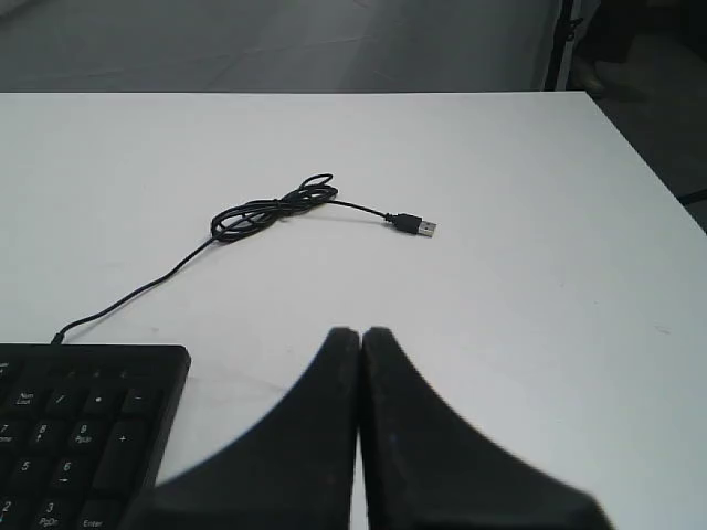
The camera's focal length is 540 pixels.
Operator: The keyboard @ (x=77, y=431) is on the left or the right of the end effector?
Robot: left
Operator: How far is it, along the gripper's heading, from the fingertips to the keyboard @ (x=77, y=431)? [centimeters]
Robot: 10.6
